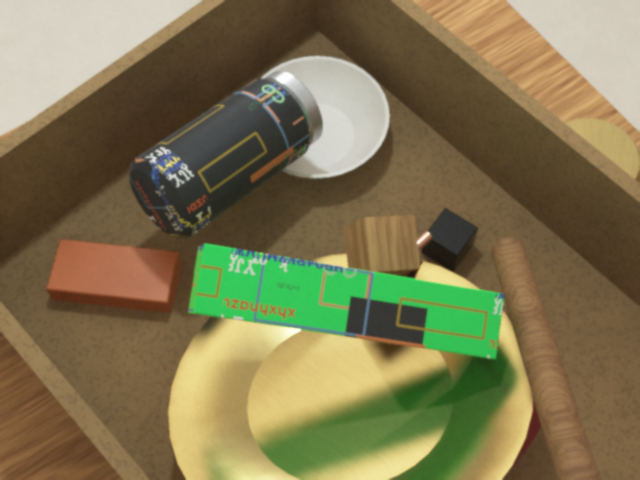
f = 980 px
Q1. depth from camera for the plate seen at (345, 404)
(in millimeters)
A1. 681 mm

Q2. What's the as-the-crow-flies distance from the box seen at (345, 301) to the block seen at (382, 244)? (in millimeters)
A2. 82 mm

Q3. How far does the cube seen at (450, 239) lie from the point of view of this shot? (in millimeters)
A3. 774 mm

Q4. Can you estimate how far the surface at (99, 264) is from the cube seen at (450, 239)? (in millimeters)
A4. 280 mm

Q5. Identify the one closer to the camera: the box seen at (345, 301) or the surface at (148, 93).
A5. the box seen at (345, 301)

